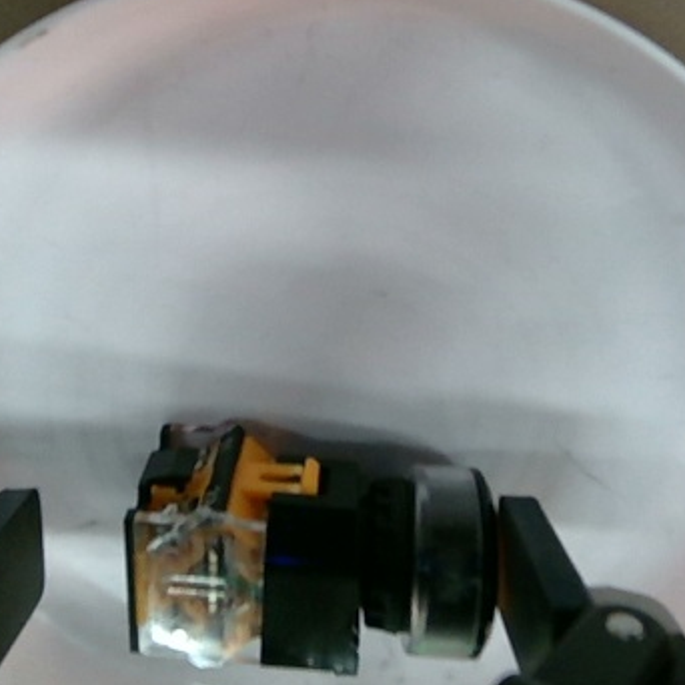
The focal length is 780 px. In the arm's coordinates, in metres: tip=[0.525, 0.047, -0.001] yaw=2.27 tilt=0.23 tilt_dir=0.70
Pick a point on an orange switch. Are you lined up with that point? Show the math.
Orange switch: at (311, 567)
Spot straight below the gripper: (276, 513)
Gap right in the picture ≈ 0.008 m
Gap up in the picture ≈ 0.010 m (measured in the arm's xy plane; from this camera angle, the point appears below the landing spot)
Picture right, in the arm's axes = (cos(yaw), sin(yaw)) = (cos(2.27), sin(2.27)) = (-0.644, 0.765)
Picture up, in the arm's axes = (-sin(yaw), cos(yaw)) = (-0.765, -0.644)
Move = gap right × picture right + gap up × picture up = 0.008 × (-0.644, 0.765) + 0.010 × (-0.765, -0.644) = (-0.013, 0.000) m
New position = tip + move = (0.525, 0.047) + (-0.013, 0.000) = (0.512, 0.047) m
Distance to move = √((-0.013)² + 0.000²) = 0.013 m
Lined up (within 0.02 m)? 0.013 < 0.02, so yes
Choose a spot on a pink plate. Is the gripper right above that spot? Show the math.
Pink plate: at (325, 189)
Spot straight below the gripper: (276, 513)
Gap right in the picture ≈ 0.012 m
Gap up in the picture ≈ 0.071 m
Picture right, in the arm's axes = (cos(yaw), sin(yaw)) = (cos(2.27), sin(2.27)) = (-0.644, 0.765)
Picture up, in the arm's axes = (-sin(yaw), cos(yaw)) = (-0.765, -0.644)
Move = gap right × picture right + gap up × picture up = 0.012 × (-0.644, 0.765) + 0.071 × (-0.765, -0.644) = (-0.062, -0.037) m
New position = tip + move = (0.525, 0.047) + (-0.062, -0.037) = (0.463, 0.010) m
Distance to move = √((-0.062)² + (-0.037)²) = 0.072 m
Lined up (within 0.02 m)? 0.072 ≥ 0.02, so no
